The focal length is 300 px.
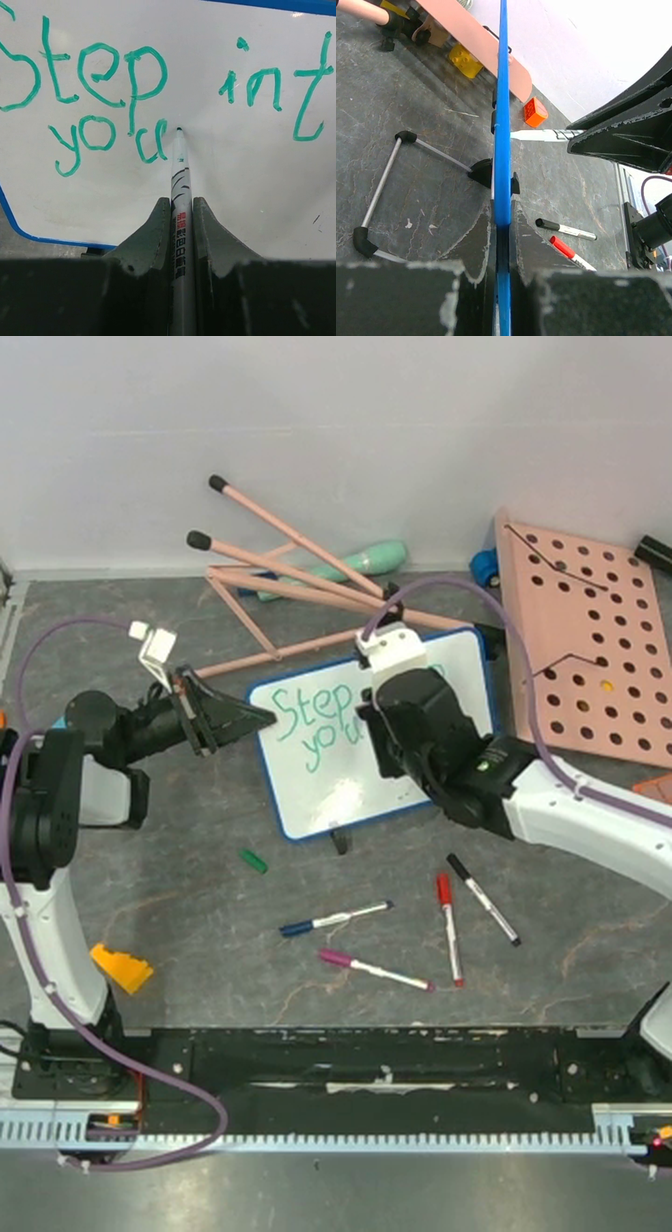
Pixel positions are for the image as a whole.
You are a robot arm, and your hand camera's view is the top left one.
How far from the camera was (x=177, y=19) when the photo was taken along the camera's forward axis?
0.457 ft

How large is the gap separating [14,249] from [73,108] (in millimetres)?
188

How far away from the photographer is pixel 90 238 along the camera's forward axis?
0.854 feet

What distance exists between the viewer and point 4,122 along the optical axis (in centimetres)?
19.1

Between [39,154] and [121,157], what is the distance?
0.182 feet

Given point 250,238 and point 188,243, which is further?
point 250,238

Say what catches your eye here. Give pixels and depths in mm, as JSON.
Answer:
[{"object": "green marker", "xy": [180, 168], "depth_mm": 154}]

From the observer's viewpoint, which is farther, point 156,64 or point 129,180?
point 129,180

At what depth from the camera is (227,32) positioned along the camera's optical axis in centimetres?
14.0

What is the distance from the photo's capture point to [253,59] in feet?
0.480

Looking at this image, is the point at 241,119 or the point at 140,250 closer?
the point at 140,250

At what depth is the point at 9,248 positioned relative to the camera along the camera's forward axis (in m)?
0.297

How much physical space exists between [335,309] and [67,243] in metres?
0.266

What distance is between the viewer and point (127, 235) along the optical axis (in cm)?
25.2

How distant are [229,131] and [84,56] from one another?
88mm

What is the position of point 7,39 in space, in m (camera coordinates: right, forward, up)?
(-0.080, 0.155, 0.064)

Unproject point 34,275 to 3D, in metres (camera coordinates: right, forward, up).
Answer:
(-0.014, 0.032, -0.011)

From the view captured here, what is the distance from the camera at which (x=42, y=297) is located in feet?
0.101
